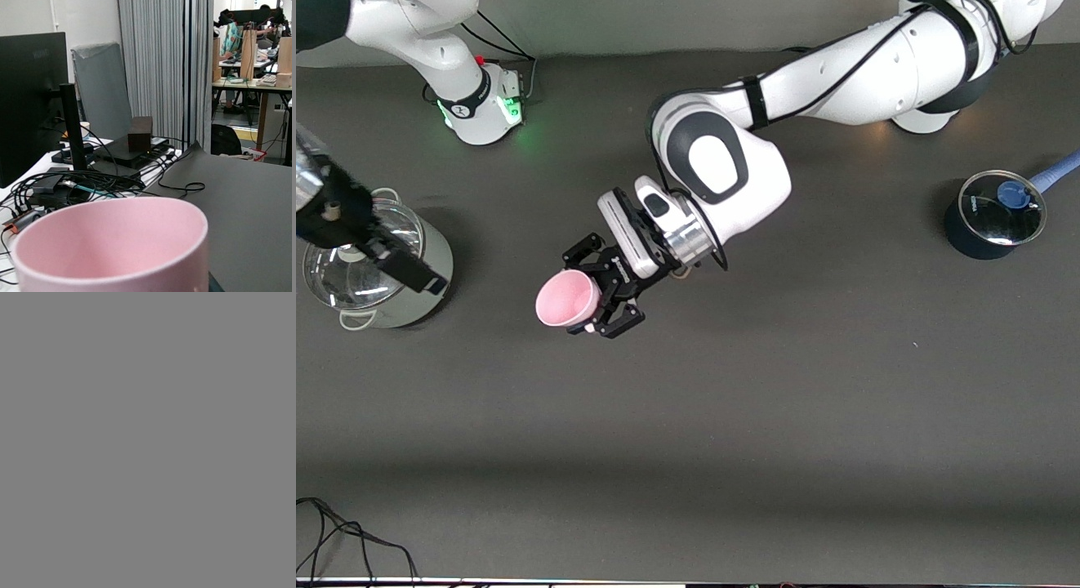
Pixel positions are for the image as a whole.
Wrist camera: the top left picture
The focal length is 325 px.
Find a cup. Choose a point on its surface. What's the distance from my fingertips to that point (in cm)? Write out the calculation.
Where the fingertips would meet: at (129, 287), depth ≈ 16.4 cm
Cup: at (114, 287), depth ≈ 8.4 cm
Ahead = object depth − fingertip depth = 8.4 − 16.4 = -8.0 cm
Right of the fingertips ≈ 0.1 cm
Down from the fingertips ≈ -3.0 cm
Straight-line distance = √(ahead² + right² + down²) = √((-8.0)² + 0.1² + (-3.0)²) = 8.5 cm
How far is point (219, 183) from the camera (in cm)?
102.0
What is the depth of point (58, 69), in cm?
100.5
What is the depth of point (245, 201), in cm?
91.5
